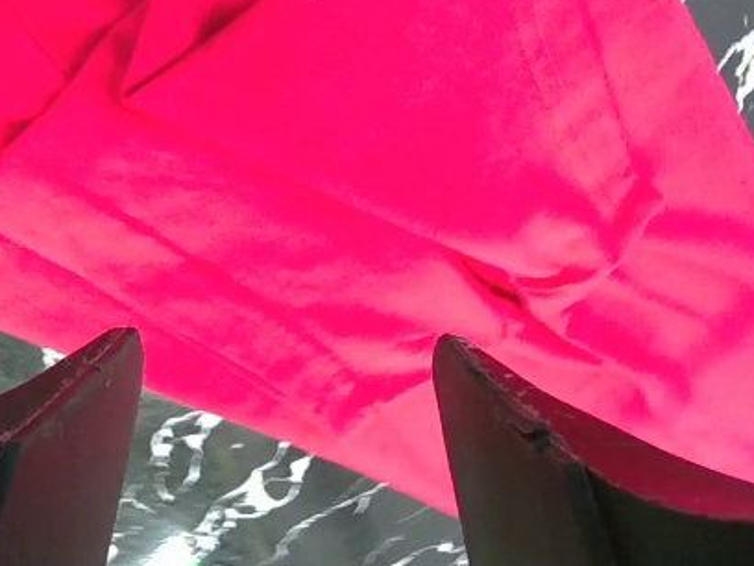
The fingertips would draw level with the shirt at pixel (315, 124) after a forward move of 69 mm.
